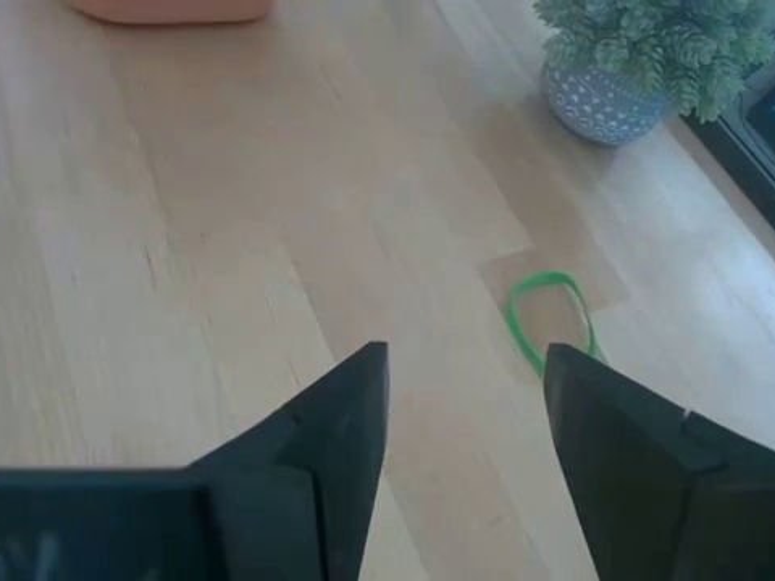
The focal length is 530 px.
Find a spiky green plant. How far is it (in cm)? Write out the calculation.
Location: (683, 45)
Opposite edges: (549, 60), (767, 60)
Apparent span = 767 - 549 = 218 px
Physical span: about 13.1 cm
Depth = focal length * physical span / apparent span = 530 * 13.1 / 218 = 31.8 cm
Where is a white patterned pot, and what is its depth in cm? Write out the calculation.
Location: (601, 107)
Opposite edges: (543, 87), (655, 124)
Apparent span = sqrt((655 - 543)^2 + (124 - 87)^2) = 118 px
Physical span: about 8.0 cm
Depth = focal length * physical span / apparent span = 530 * 8.0 / 118 = 35.9 cm
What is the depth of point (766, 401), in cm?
31.3
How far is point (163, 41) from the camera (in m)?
0.286
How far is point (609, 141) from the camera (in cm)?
36.9
